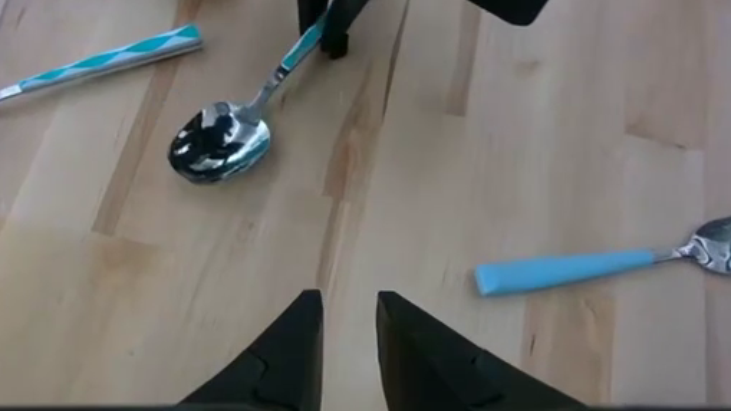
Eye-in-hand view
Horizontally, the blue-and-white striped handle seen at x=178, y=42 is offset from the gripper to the left.
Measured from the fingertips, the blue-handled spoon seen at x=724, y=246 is 230 millimeters away.
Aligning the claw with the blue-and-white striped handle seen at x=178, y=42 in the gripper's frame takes 82 millimeters to the left and 65 millimeters up.
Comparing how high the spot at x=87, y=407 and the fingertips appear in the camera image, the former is lower.
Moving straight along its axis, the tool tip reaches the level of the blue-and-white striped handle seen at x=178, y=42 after 177 millimeters.
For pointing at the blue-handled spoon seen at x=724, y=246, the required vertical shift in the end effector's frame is down.
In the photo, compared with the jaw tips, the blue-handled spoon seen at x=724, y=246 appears higher.
